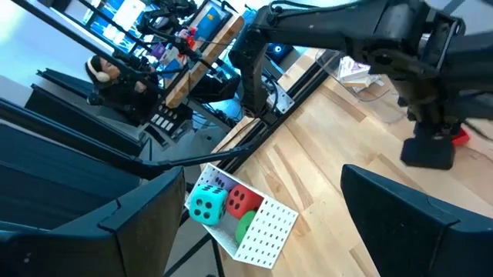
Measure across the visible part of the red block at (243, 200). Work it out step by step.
Real size ~ 7.5 cm
Edges: (234, 216), (250, 190)
Size in the image = sqrt((250 - 234)**2 + (216 - 190)**2) = 31 px
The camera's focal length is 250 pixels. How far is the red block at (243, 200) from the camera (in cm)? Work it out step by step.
Distance = focal length * real size / size in the image = 250 * 7.5 / 31 = 60.5 cm
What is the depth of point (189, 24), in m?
1.932
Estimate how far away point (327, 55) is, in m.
0.708
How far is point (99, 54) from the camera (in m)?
1.542
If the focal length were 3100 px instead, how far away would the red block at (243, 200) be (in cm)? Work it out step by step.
Distance = focal length * real size / size in the image = 3100 * 7.5 / 31 = 750.0 cm
